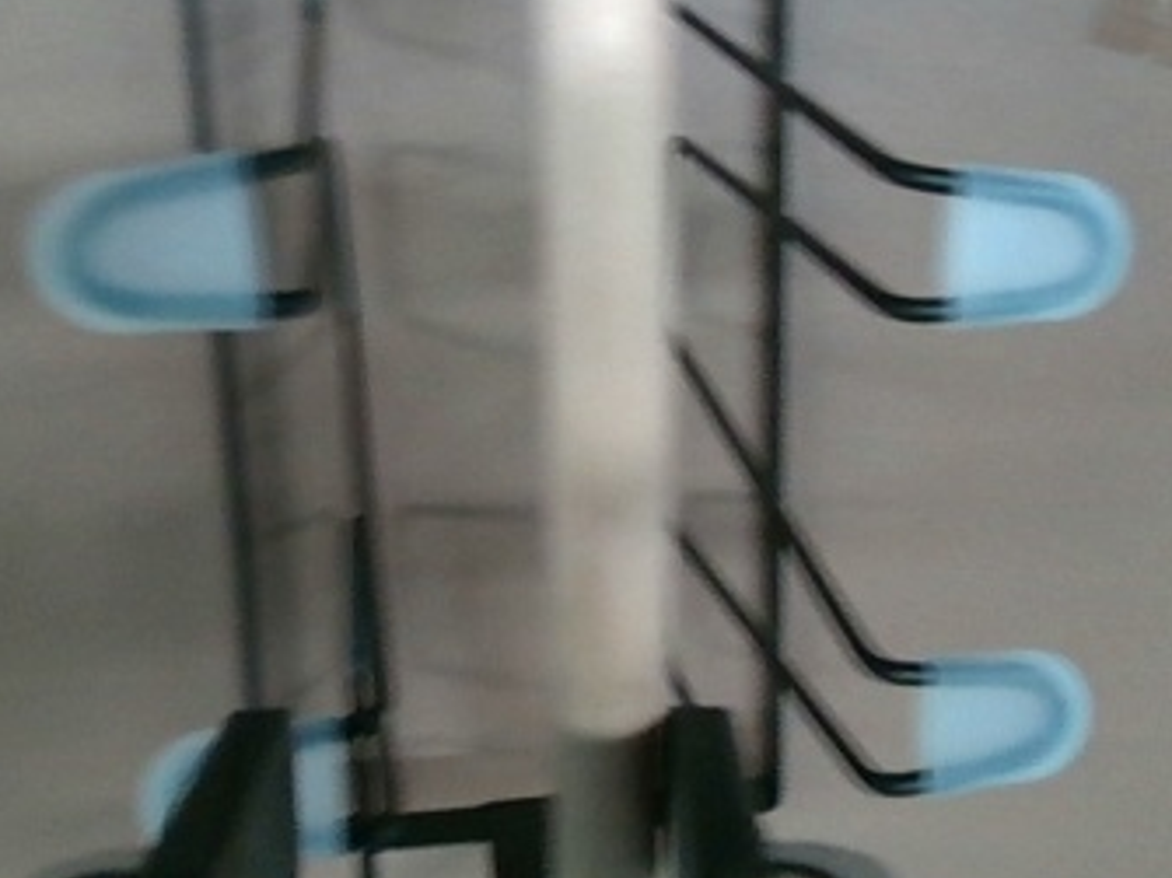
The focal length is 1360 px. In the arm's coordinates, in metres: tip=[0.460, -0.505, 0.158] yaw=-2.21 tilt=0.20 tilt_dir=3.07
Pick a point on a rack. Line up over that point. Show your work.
Rack: at (491, 397)
Where the gripper would land: (449, 357)
Error right in the image ≈ 0.009 m
Error up in the image ≈ -0.011 m
Image right, in the arm's axes = (cos(yaw), sin(yaw)) = (cos(-2.21), sin(-2.21)) = (-0.597, -0.803)
Image up, in the arm's axes = (-sin(yaw), cos(yaw)) = (0.803, -0.597)
Move = error right · image right + error up · image up = 0.009 · (-0.597, -0.803) + (-0.011) · (0.803, -0.597) = (-0.014, -0.001) m
Target = tip + move = (0.460, -0.505) + (-0.014, -0.001) = (0.446, -0.506) m
Length of the move = √((-0.014)² + (-0.001)²) = 0.014 m
Lined up before moving (within 0.02 m)? 0.014 < 0.02, so yes
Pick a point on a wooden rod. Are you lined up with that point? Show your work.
Wooden rod: at (592, 257)
Where the gripper would land: (449, 357)
Error right in the image ≈ 0.014 m
Error up in the image ≈ 0.065 m
Image right, in the arm's axes = (cos(yaw), sin(yaw)) = (cos(-2.21), sin(-2.21)) = (-0.597, -0.803)
Image up, in the arm's axes = (-sin(yaw), cos(yaw)) = (0.803, -0.597)
Move = error right · image right + error up · image up = 0.014 · (-0.597, -0.803) + 0.065 · (0.803, -0.597) = (0.044, -0.050) m
Target = tip + move = (0.460, -0.505) + (0.044, -0.050) = (0.504, -0.555) m
Length of the move = √(0.044² + (-0.050)²) = 0.067 m
Lined up (within 0.02 m)? 0.067 ≥ 0.02, so no
